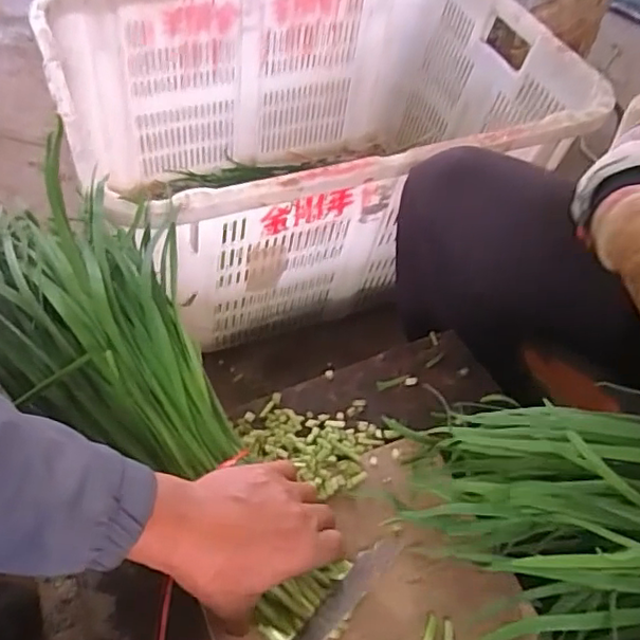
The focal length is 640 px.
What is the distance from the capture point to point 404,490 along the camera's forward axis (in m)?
0.57

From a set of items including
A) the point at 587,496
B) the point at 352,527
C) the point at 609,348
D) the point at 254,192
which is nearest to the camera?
the point at 587,496

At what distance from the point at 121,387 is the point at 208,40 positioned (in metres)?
0.69

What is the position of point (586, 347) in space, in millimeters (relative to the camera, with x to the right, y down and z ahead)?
(286, 29, 727)

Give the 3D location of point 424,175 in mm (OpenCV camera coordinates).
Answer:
(110, -155, 694)

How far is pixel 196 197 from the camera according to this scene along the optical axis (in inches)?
24.45

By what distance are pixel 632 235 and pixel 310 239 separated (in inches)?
15.33

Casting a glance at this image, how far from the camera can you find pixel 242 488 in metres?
0.44

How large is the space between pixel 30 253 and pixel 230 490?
0.28m

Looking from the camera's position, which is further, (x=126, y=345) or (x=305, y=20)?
(x=305, y=20)

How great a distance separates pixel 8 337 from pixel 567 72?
0.80m

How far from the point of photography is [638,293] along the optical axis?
480 mm

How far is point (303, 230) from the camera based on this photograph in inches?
30.11

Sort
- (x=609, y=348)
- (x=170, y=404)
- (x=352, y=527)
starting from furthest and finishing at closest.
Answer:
(x=609, y=348)
(x=352, y=527)
(x=170, y=404)

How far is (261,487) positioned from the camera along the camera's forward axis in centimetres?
44.6

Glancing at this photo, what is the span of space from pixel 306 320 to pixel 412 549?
488mm

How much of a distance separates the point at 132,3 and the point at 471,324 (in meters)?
0.64

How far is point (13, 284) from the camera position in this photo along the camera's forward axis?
51.3cm

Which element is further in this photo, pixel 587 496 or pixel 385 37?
pixel 385 37

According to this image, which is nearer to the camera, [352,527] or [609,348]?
[352,527]

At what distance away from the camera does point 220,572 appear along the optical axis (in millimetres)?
404

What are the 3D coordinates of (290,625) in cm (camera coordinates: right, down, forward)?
(-2.2, 21.4, 44.8)

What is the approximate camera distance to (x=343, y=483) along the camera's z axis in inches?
22.15
